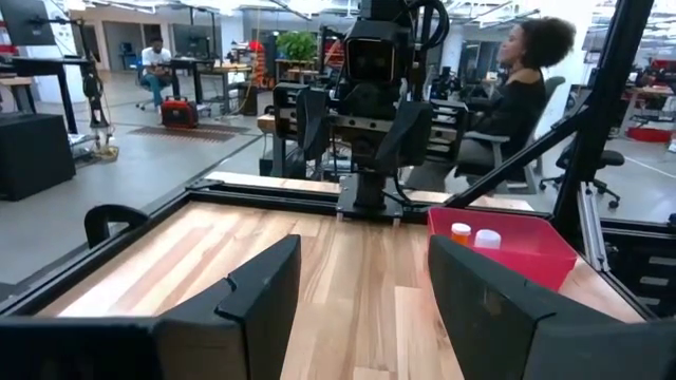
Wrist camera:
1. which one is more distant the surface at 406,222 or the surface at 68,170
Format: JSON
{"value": "surface at 68,170"}
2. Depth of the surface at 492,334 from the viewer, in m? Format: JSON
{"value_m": 0.07}
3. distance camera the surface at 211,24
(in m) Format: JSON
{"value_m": 4.59}
